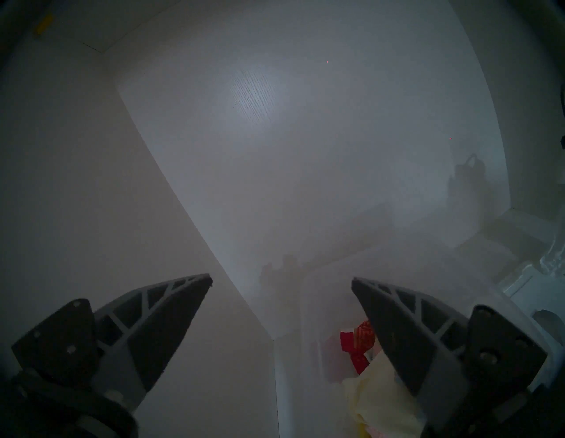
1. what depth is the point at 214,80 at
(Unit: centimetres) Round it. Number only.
45
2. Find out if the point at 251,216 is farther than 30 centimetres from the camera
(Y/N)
Y
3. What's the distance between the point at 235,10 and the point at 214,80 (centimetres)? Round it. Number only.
18
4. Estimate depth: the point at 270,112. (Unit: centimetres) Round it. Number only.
48
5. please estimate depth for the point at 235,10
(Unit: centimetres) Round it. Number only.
41
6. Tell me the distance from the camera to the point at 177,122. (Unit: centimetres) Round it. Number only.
47
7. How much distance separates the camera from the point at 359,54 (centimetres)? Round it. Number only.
46
